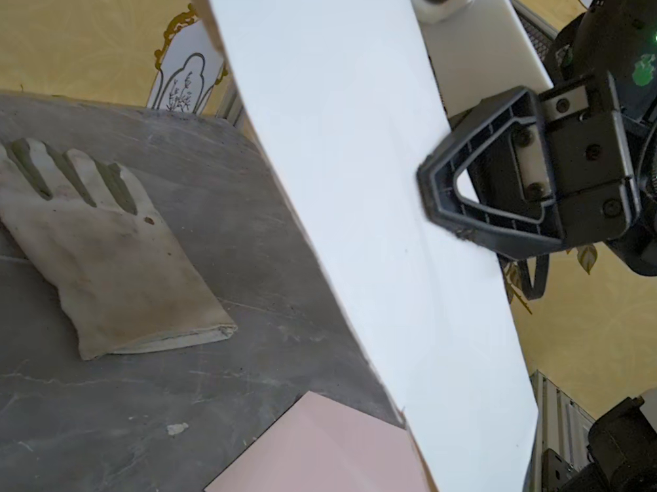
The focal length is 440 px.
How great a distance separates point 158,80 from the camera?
739 mm

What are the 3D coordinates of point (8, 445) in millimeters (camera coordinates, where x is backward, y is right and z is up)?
(-261, -173, -105)

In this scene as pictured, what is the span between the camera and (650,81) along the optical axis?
0.20 metres

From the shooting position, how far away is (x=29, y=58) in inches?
22.79

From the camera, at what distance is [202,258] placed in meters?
0.48

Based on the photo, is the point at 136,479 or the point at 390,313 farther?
the point at 136,479

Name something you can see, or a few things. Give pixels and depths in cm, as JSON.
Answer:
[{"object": "soiled cream glove", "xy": [97, 246], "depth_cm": 40.2}]

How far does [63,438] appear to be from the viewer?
0.28 metres

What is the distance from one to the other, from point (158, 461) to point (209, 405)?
58mm

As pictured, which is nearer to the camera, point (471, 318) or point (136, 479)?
point (471, 318)

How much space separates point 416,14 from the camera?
0.17m

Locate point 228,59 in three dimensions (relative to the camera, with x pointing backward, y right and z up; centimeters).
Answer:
(-8.5, -1.7, 3.1)

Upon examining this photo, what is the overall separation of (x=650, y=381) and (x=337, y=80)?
0.80 m

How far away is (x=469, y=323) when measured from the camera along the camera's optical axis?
149 millimetres

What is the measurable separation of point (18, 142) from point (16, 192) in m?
0.08

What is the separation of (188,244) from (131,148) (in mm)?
171

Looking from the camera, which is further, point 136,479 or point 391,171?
point 136,479

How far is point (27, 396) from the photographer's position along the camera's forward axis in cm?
28.7
